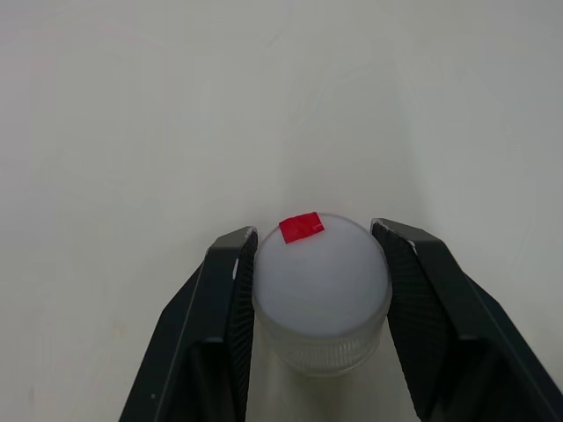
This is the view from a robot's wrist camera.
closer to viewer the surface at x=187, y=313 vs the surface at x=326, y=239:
the surface at x=187, y=313
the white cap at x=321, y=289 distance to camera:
8 cm
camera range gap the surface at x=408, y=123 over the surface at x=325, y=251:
6 cm
